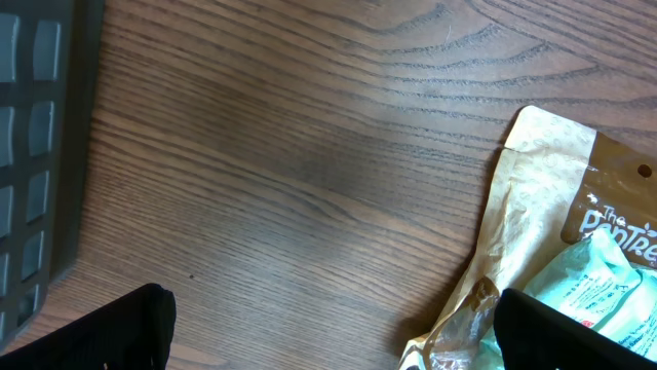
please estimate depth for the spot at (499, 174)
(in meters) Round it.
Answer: 0.20 m
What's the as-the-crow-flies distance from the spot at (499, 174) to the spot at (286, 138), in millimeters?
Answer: 129 mm
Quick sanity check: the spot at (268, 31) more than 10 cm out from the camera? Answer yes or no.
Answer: Yes
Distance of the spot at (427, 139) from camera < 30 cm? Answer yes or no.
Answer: Yes
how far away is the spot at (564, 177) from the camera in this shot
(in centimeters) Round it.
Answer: 19 cm
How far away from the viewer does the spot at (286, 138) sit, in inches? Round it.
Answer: 8 in
